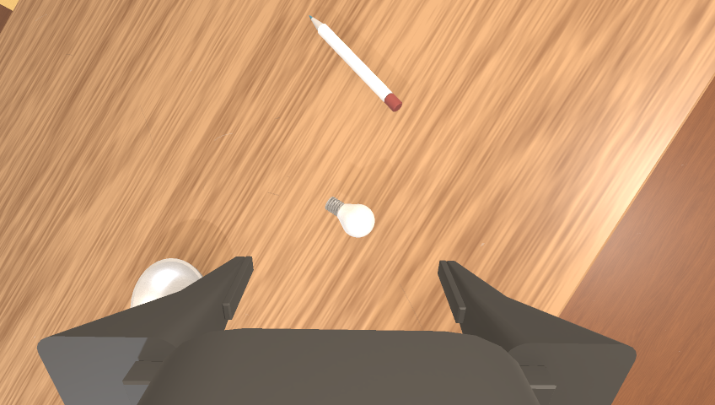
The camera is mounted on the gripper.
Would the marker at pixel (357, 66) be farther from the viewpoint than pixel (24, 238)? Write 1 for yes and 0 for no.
0
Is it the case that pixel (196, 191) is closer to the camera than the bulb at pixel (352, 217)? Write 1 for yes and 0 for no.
0
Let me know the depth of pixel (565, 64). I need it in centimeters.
The estimated depth of pixel (565, 64) from the camera is 27.7 cm.
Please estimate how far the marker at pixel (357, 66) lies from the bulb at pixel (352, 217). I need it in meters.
distance from the marker at pixel (357, 66) to the bulb at pixel (352, 217) is roughly 0.144 m
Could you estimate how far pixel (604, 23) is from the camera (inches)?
From where the picture was taken, pixel (604, 23) is about 10.8 in away.
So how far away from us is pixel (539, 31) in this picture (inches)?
From where the picture was taken, pixel (539, 31) is about 11.3 in away.
